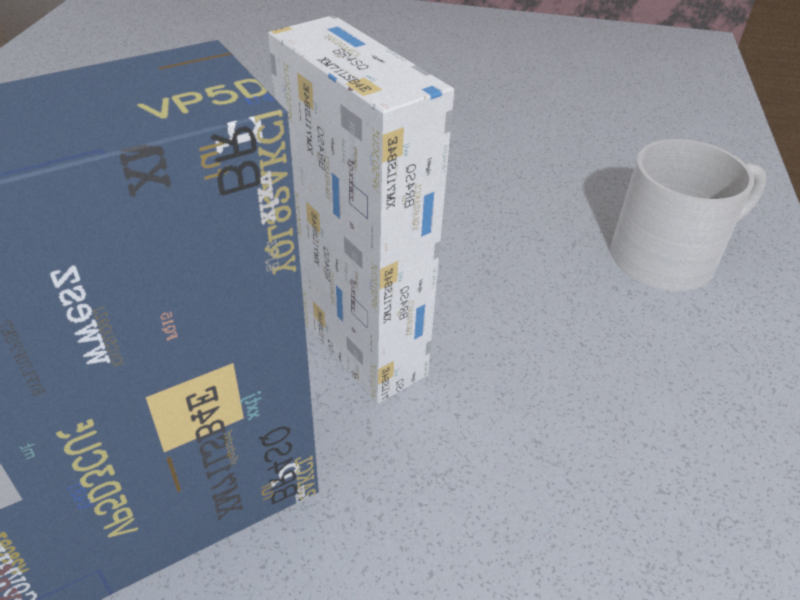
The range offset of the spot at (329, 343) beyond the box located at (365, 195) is 114 millimetres.
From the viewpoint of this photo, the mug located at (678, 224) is 467 millimetres away.
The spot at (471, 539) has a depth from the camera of 361 millimetres.
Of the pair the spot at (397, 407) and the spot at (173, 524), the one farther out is the spot at (397, 407).
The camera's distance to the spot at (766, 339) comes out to 471 millimetres.
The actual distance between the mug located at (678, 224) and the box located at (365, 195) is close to 240 millimetres.
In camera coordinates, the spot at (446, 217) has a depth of 557 millimetres.
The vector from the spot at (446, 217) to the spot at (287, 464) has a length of 271 millimetres.
